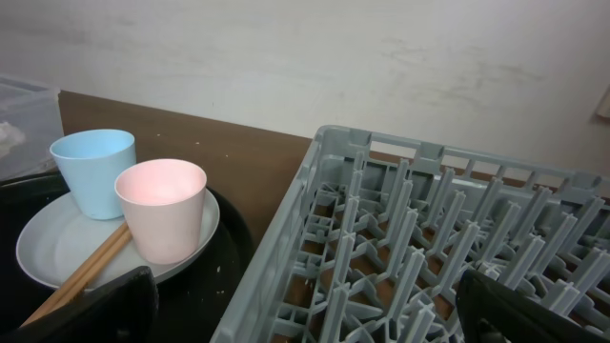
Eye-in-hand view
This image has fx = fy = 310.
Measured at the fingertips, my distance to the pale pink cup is 264 millimetres.
